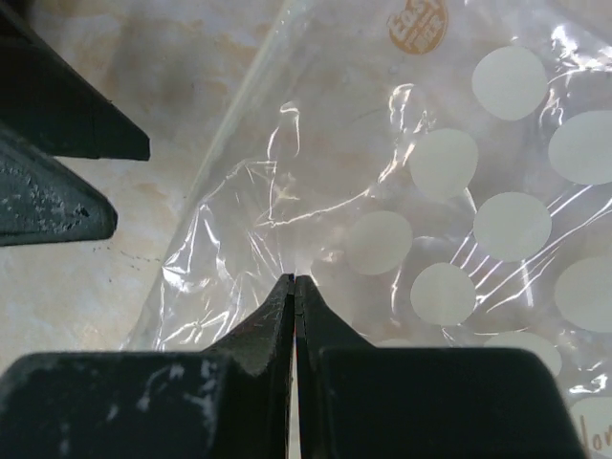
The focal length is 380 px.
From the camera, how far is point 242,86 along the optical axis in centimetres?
19.8

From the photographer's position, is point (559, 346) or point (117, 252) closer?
point (559, 346)

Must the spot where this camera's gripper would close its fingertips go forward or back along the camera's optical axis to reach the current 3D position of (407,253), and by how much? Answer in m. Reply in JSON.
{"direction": "forward", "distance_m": 0.038}

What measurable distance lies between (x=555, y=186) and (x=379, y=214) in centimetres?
8.1

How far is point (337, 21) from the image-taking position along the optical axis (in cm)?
18.5

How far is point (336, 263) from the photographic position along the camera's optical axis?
195 millimetres

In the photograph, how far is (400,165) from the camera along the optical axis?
184 millimetres

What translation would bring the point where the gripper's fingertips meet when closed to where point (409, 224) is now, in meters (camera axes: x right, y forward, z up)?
(0.055, 0.037, 0.024)

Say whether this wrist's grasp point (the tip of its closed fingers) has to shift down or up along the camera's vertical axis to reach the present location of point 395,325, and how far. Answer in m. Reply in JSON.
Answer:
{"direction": "down", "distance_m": 0.027}

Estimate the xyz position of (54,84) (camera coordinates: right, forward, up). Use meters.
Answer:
(-0.109, 0.160, 0.064)

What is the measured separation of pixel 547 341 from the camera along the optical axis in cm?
17.6

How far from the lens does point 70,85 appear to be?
0.531 ft

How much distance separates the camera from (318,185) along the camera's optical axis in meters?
0.19

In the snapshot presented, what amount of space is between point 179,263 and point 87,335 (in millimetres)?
81

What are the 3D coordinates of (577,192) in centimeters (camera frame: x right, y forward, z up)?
(12.3, 16.9, 1.8)

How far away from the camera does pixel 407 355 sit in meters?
0.04

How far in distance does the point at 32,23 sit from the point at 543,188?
298 mm

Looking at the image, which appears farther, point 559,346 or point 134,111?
point 134,111

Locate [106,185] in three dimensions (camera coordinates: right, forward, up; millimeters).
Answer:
(-118, 221, 28)

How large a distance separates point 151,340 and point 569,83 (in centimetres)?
25.4

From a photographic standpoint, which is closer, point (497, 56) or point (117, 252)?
point (497, 56)

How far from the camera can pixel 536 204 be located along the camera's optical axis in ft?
0.57

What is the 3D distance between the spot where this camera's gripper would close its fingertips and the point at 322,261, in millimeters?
49

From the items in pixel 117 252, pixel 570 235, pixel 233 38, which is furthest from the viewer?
pixel 117 252

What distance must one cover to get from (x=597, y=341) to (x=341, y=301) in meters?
0.12

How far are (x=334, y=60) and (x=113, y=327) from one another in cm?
20.0

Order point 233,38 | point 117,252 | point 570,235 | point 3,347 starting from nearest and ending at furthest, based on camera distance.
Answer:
point 570,235 < point 233,38 < point 117,252 < point 3,347
